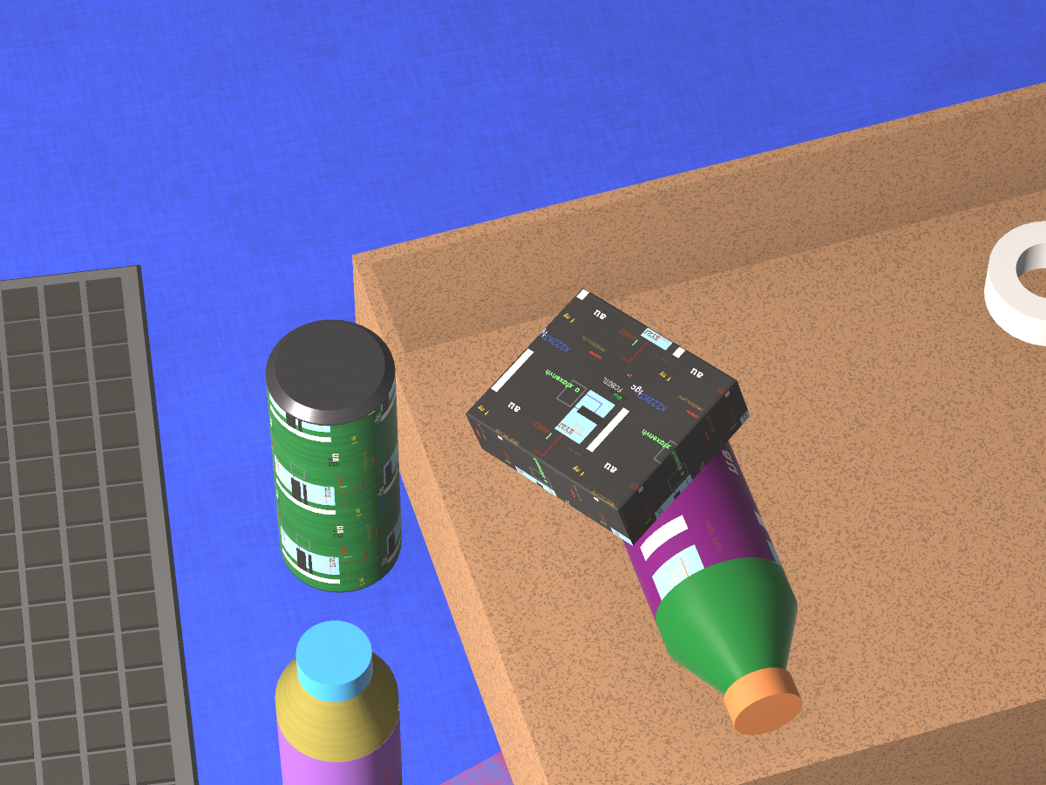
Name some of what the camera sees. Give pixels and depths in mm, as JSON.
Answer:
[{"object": "bottle", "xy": [338, 712], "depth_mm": 1544}]

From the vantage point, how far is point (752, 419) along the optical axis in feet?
5.682

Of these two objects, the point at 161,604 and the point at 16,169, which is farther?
the point at 16,169

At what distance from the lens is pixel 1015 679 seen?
1.654 metres

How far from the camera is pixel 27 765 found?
161.4 centimetres

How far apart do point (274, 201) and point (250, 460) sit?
146 millimetres

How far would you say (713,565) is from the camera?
161.8cm

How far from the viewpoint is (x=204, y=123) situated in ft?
6.026

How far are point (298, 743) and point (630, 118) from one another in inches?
16.34

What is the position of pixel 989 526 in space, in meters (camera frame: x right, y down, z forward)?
(0.204, 0.058, 1.699)

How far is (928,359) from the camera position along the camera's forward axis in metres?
1.751

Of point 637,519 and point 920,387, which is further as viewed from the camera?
point 920,387

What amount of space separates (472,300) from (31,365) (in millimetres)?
198

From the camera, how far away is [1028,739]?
5.210 feet

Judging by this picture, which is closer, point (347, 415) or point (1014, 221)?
point (347, 415)

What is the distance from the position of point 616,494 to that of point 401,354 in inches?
4.76

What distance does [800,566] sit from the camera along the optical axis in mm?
1687

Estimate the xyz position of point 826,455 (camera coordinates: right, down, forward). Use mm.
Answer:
(134, 28, 1721)
